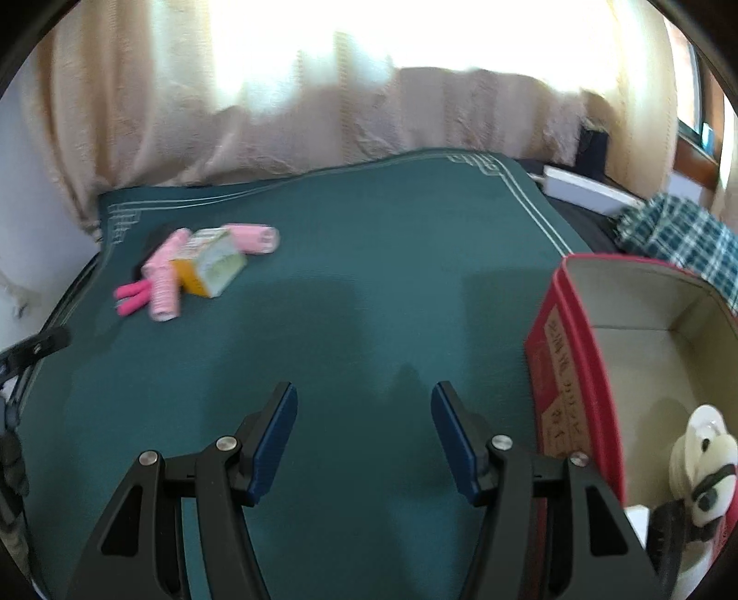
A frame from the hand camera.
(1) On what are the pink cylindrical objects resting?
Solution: The dark green tabletop
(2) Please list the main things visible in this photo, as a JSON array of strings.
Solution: ["dark green tabletop", "pink cylindrical objects", "yellow and white box-shaped object", "open red box", "black and white toy-like object", "checked cloth", "curtains", "black gripper fingers"]
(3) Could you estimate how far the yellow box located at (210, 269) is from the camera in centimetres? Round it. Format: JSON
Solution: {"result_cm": 22}
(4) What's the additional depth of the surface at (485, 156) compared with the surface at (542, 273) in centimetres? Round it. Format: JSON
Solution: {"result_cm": 16}
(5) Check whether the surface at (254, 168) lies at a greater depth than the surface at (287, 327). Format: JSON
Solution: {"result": true}
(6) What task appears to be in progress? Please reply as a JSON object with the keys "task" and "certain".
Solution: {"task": "possibly sorting or moving small objects between the table and an open container", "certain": false}
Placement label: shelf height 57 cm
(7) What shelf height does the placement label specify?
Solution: 57 cm
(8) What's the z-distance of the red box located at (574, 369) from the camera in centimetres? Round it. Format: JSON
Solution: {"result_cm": 8}
